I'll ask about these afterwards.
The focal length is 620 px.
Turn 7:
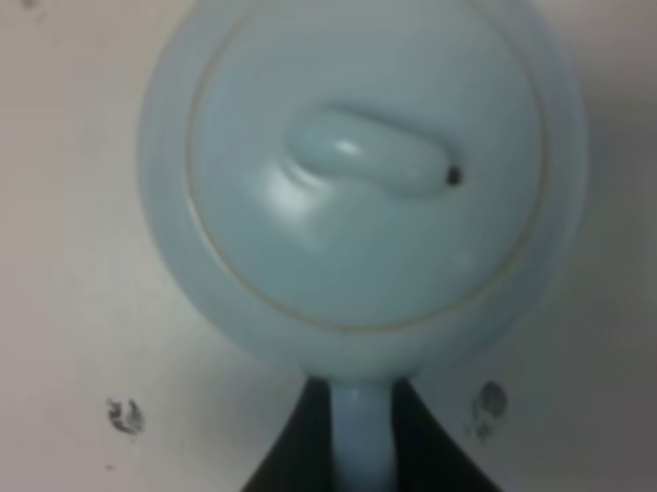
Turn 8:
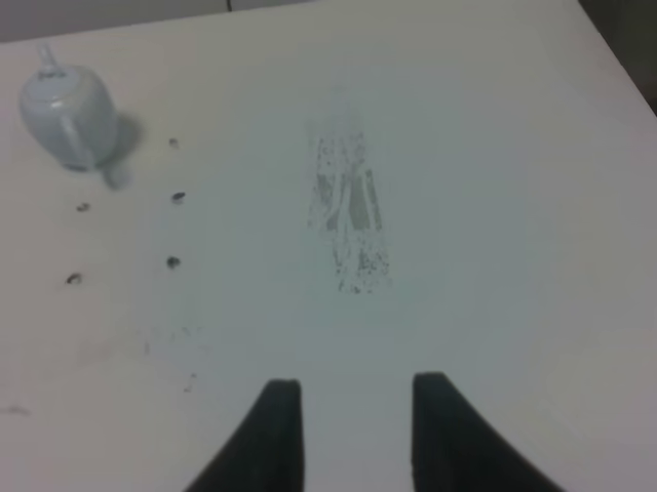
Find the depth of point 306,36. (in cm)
roughly 64.8 centimeters

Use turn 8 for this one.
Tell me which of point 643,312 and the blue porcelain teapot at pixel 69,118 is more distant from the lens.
the blue porcelain teapot at pixel 69,118

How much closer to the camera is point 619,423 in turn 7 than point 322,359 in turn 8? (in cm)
25.1 centimeters

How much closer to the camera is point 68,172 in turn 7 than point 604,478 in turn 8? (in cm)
19.4 centimeters

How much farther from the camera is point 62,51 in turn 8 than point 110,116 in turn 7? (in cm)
49.0 centimeters

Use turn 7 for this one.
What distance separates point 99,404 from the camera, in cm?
roughly 16.8 centimeters

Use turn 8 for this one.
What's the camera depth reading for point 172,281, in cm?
roughly 46.2 centimeters

